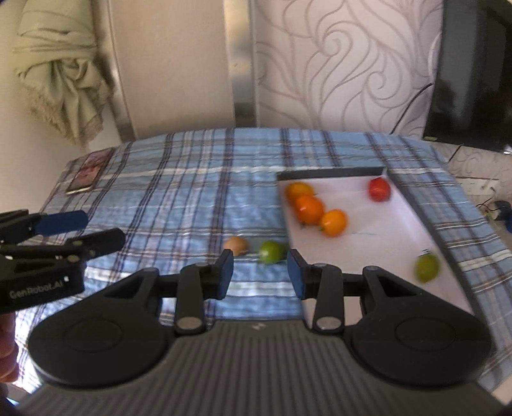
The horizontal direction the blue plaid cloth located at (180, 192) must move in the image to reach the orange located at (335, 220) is right.
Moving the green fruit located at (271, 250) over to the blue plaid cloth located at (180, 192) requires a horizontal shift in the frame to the left.
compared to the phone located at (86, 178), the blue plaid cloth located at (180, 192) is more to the right in this shot.
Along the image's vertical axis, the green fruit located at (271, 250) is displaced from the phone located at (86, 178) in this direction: down.
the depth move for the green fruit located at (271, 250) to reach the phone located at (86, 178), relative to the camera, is farther
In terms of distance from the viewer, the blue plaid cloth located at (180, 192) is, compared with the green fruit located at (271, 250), farther.
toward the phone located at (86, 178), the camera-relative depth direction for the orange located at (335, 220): farther
